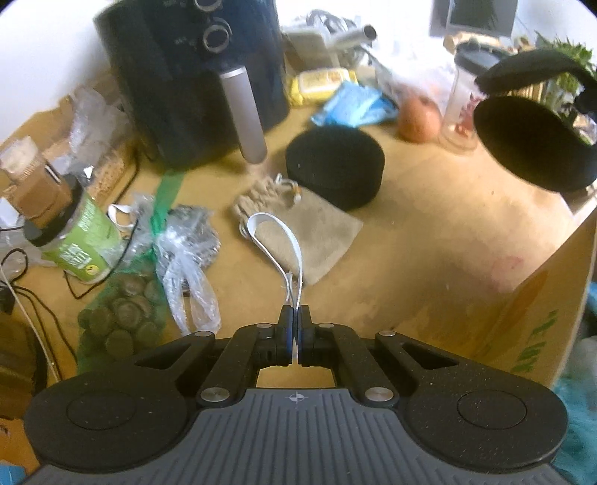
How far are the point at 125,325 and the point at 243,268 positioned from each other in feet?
0.450

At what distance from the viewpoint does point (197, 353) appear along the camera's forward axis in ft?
0.256

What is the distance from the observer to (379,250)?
293mm

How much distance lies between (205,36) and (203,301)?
0.282m

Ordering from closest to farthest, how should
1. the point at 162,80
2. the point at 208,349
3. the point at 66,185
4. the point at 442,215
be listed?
the point at 208,349 < the point at 66,185 < the point at 162,80 < the point at 442,215

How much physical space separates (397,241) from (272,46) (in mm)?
299

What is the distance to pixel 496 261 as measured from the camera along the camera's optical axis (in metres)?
0.275

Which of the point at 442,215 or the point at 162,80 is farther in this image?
the point at 442,215

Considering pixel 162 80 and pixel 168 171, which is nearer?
pixel 162 80

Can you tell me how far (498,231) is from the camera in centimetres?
29.7

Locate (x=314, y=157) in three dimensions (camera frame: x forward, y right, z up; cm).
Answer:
(31.5, 2.2, 10.7)

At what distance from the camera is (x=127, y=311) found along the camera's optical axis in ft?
0.741

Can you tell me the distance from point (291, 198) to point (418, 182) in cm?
18.0

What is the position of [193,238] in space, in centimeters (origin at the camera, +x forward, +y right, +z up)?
(28.6, -11.1, 1.0)

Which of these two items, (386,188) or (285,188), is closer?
(285,188)

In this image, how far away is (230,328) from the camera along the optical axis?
256mm

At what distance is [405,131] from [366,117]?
0.224 feet

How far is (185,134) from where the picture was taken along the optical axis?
1.038ft

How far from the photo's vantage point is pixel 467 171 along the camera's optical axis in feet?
1.162

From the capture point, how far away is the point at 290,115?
17.08 inches

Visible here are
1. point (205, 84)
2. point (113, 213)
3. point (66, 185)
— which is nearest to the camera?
point (66, 185)

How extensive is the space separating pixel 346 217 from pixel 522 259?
0.810ft

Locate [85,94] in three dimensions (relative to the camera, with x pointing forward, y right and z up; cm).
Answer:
(34.2, -39.1, 28.3)
